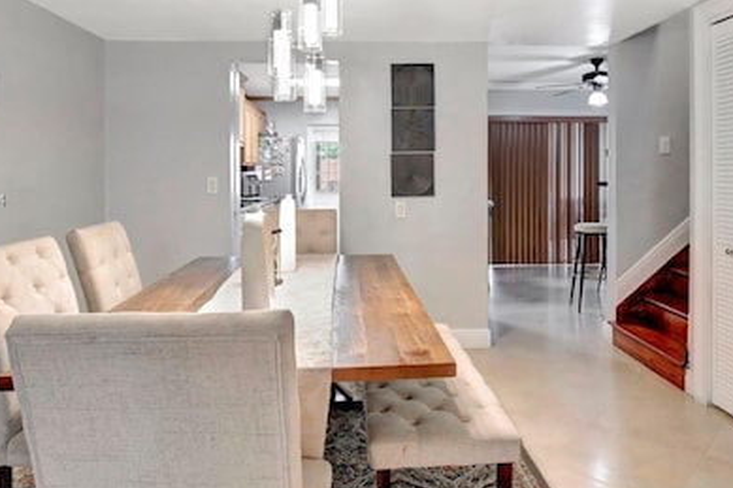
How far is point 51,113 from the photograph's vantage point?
3.52 m

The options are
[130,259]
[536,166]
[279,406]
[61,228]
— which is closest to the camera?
[279,406]

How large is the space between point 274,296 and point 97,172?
232 centimetres

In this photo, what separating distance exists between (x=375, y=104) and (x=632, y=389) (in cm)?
240

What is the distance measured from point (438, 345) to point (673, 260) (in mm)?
3445

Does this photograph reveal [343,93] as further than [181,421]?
Yes

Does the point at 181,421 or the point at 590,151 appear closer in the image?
the point at 181,421

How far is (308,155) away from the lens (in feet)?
28.5

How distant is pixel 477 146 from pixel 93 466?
3.66m

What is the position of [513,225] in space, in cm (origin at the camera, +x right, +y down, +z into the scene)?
(186, -25, 816)

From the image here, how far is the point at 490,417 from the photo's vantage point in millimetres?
2063

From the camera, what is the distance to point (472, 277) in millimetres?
4567

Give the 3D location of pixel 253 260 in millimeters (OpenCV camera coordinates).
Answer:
(-336, 48, 1928)

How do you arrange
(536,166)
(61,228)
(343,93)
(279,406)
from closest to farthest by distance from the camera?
(279,406)
(61,228)
(343,93)
(536,166)

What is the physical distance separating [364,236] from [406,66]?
1.22 m

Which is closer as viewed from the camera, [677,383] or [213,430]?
[213,430]

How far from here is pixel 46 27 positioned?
3.43 m

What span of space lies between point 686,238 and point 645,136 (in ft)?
2.55

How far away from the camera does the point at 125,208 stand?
4.33 metres

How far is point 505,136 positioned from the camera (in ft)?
26.6

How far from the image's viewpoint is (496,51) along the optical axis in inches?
209

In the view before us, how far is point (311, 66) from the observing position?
2718 millimetres

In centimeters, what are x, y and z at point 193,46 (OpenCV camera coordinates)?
(-117, -133, 427)
